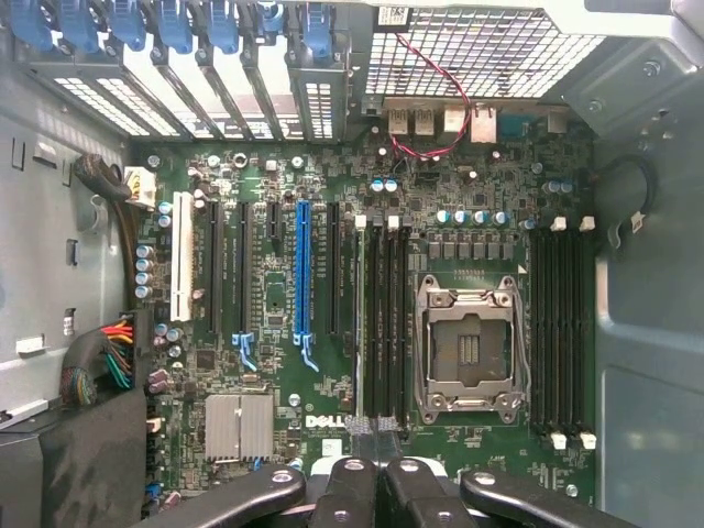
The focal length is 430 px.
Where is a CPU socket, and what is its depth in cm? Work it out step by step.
Pixel: (470, 367)
Edge pixels: (470, 289), (470, 410)
Size in pixels = 410 - 289 = 121 px
True size ≈ 8.3 cm
Depth = focal length × true size / size in pixels = 430 × 8.3 / 121 = 29.5 cm
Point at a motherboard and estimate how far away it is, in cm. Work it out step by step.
Pixel: (326, 285)
Edge pixels: (155, 312), (588, 310)
Size in pixels = √((588 - 155)² + (312 - 310)²) = 433 px
True size ≈ 30.2 cm
Depth = focal length × true size / size in pixels = 430 × 30.2 / 433 = 30.0 cm
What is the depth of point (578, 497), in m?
0.303
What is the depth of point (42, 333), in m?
0.216
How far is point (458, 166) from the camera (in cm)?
30.7
